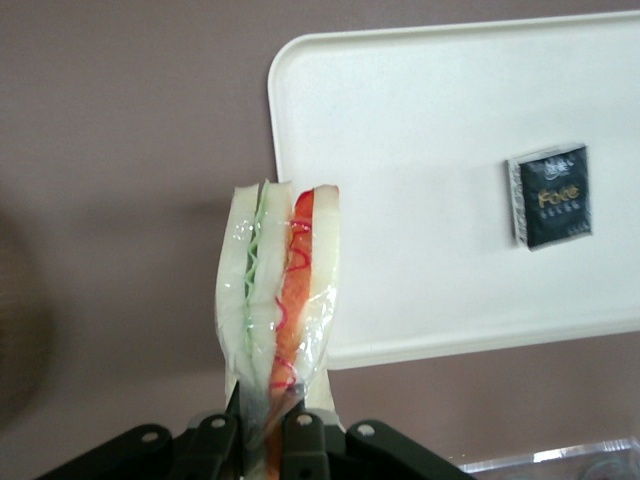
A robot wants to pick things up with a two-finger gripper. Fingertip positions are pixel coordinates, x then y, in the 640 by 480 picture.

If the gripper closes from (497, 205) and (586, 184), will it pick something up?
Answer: Yes

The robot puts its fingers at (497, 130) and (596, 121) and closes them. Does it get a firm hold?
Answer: No

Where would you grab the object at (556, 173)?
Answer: [[490, 196], [591, 160]]

